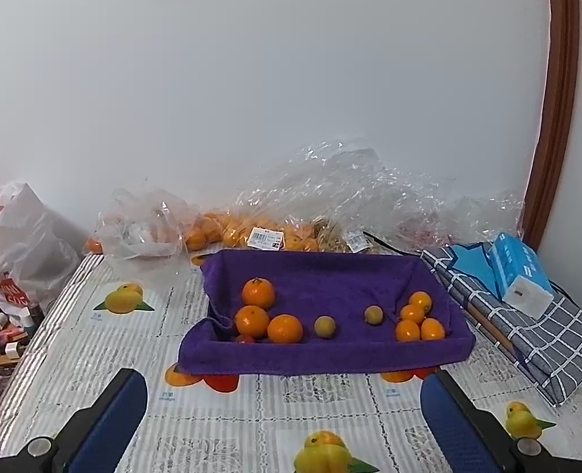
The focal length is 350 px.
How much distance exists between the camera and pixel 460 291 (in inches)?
19.01

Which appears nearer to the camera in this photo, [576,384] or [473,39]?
[576,384]

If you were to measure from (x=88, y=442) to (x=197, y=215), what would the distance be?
594 millimetres

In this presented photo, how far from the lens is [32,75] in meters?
0.513

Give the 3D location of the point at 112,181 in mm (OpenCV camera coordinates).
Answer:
(-358, -118, 639)

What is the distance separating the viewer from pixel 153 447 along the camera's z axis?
266 millimetres

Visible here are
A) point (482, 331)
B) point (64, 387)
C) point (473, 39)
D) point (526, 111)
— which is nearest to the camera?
point (64, 387)

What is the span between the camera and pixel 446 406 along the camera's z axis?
8.9cm

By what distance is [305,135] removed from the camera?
25.48 inches

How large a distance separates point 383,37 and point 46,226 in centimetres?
71.9

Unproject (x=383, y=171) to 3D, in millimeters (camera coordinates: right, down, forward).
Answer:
(182, -130, 673)

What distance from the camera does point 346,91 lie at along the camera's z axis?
2.025 ft

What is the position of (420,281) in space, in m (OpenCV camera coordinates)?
(0.206, 0.069, 0.528)

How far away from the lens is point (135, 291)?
476 mm

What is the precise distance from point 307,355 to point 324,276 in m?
0.196

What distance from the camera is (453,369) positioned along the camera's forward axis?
38.5 centimetres

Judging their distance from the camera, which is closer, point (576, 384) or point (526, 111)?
point (576, 384)

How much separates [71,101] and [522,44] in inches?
37.71

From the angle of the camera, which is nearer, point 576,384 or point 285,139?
point 576,384

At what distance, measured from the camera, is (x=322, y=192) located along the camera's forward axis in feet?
2.164

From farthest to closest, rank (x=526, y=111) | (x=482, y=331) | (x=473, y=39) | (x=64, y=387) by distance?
(x=526, y=111)
(x=473, y=39)
(x=482, y=331)
(x=64, y=387)

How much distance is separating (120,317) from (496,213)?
0.778 m

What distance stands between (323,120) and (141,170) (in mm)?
362
